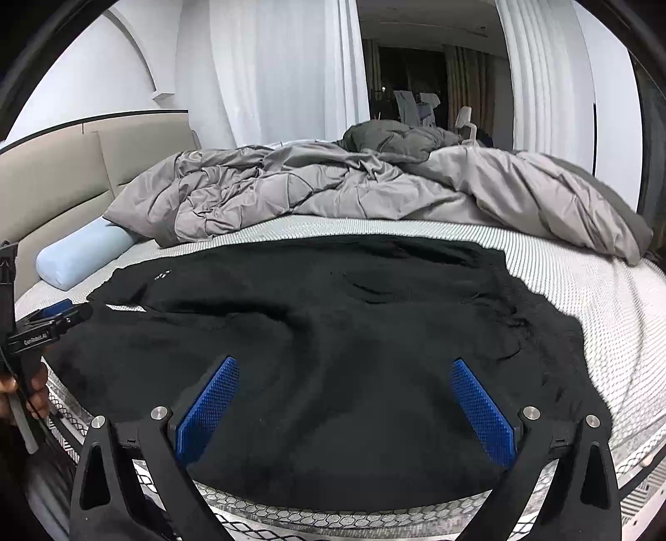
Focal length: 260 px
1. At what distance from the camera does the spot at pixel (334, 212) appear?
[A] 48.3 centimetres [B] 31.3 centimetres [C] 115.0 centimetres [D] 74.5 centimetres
D
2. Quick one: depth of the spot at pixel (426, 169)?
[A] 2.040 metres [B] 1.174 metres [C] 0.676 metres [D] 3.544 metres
C
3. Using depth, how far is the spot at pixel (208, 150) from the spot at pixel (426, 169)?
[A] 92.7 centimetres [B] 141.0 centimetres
A
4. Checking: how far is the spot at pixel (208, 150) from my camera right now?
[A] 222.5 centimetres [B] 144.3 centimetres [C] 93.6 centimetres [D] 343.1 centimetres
C
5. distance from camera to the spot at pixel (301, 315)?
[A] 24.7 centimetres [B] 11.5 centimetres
A
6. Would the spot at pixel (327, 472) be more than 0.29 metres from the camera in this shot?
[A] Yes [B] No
B
